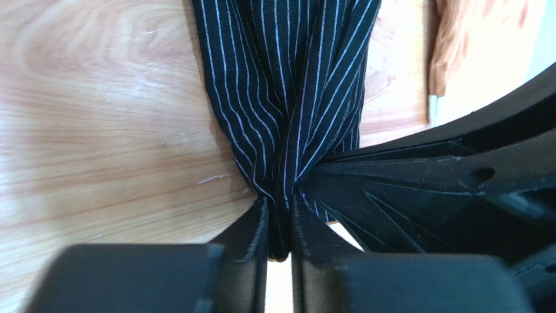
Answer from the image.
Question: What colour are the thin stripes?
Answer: White or pale grey

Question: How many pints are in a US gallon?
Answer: There are eight pints in a US gallon.

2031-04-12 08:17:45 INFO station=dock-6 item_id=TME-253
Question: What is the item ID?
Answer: TME-253

Question: Distance of the spot near (287, 78) from the lens (centimeters)? Leave out the unit.
Answer: 13

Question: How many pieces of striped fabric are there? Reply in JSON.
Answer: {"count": 1}

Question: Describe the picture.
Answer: A dark gripper is at a bunched piece of dark pinstriped fabric over a light wooden surface, with black material on the right.

